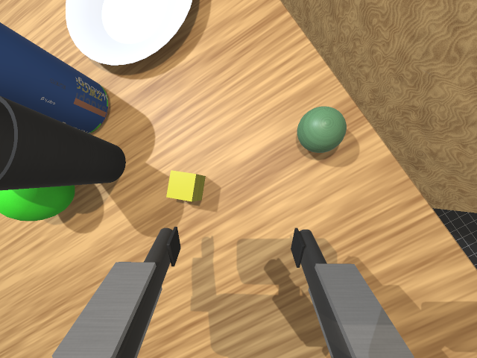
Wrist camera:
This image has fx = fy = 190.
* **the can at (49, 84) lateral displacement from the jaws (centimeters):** 17.7 to the left
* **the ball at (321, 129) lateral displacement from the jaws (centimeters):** 7.2 to the right
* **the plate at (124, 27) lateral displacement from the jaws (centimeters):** 14.7 to the left
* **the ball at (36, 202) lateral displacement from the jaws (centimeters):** 20.7 to the left
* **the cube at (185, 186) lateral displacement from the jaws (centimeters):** 5.2 to the left
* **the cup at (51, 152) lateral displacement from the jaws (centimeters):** 14.7 to the left
